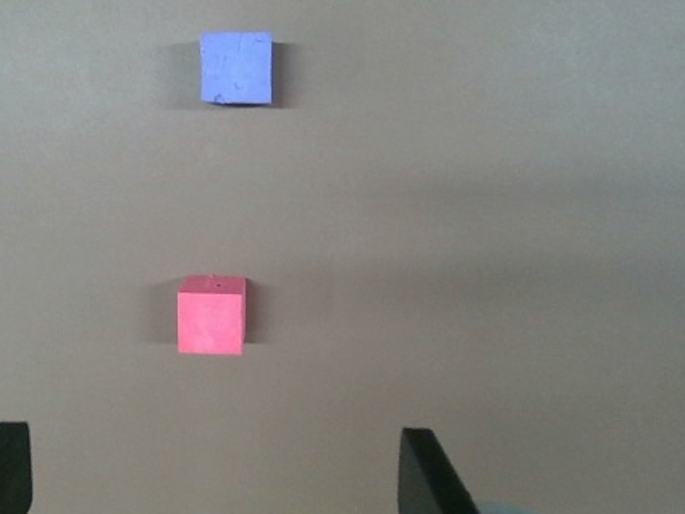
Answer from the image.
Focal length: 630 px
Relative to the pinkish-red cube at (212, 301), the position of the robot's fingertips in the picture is lower.
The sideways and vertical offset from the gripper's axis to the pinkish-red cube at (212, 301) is 3.0 cm to the left and 4.2 cm down.
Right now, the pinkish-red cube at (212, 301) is 41.0 cm from the gripper tips.
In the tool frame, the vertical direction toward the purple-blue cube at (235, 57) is up.
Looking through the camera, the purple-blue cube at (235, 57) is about 53.3 cm away.
